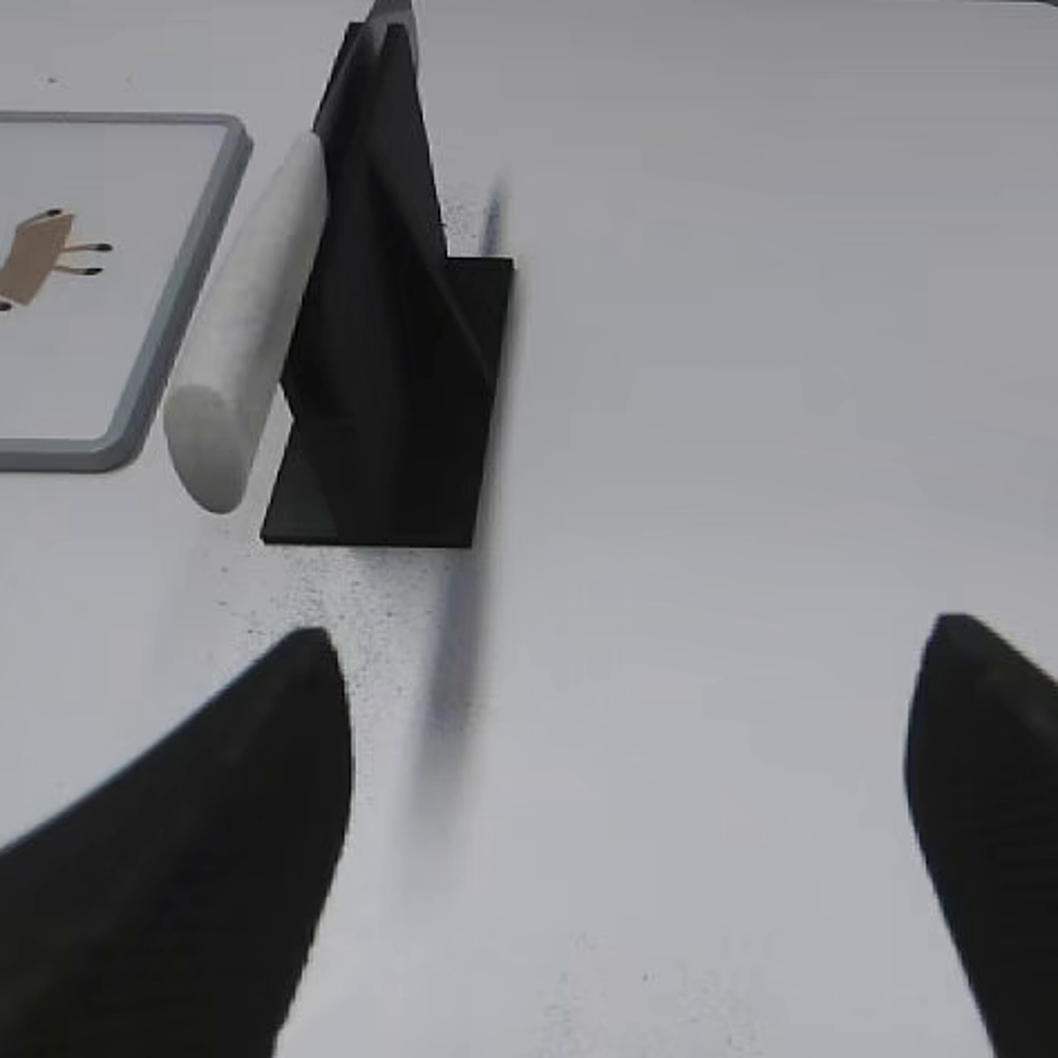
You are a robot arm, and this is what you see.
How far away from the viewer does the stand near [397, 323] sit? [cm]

40.8 cm

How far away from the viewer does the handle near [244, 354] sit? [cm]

27.1 cm

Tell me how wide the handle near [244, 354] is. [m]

0.024 m

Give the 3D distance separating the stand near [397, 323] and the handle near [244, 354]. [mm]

139 mm

